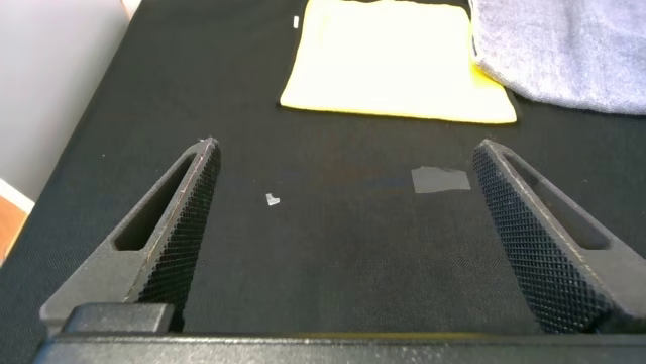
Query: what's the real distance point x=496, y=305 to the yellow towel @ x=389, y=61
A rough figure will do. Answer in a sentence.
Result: Measured in 3D, the distance from point x=496, y=305 to the yellow towel @ x=389, y=61 is 35 cm.
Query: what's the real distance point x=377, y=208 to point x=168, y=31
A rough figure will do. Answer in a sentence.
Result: Measured in 3D, the distance from point x=377, y=208 to point x=168, y=31 is 47 cm.
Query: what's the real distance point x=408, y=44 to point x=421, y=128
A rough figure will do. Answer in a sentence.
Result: Measured in 3D, the distance from point x=408, y=44 to point x=421, y=128 is 18 cm.
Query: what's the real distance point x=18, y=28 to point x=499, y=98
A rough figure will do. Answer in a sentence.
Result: Measured in 3D, the distance from point x=18, y=28 to point x=499, y=98 is 59 cm.
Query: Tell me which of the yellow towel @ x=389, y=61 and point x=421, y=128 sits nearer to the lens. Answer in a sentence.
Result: Between point x=421, y=128 and the yellow towel @ x=389, y=61, the nearer to the camera turns out to be point x=421, y=128.
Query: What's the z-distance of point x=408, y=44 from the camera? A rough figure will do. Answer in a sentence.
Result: From the lens, point x=408, y=44 is about 49 cm away.
